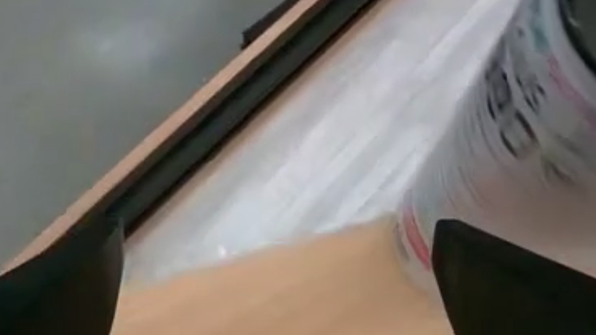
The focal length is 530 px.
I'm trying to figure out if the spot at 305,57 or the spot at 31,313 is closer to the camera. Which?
the spot at 31,313

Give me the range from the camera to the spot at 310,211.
about 0.282 m

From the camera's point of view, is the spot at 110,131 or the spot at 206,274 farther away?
the spot at 110,131

